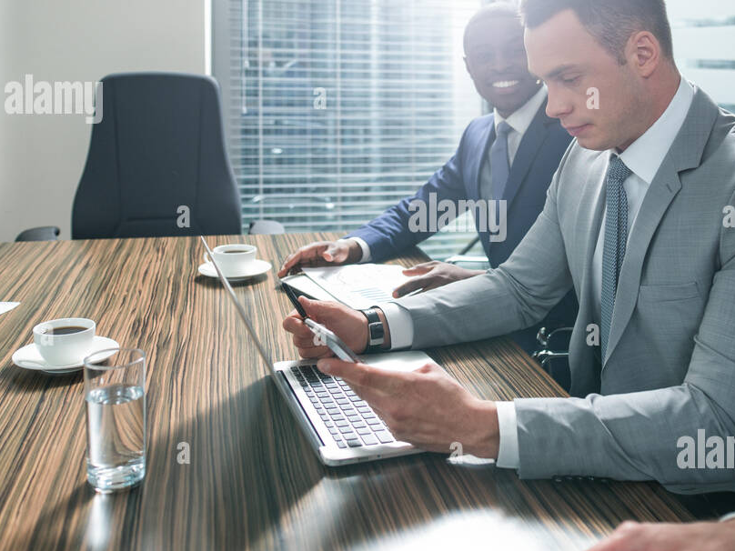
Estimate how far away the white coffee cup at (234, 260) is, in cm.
206.4
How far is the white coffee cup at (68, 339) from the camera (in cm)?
131.4
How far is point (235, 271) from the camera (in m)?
2.107
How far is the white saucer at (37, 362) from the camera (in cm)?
133.2
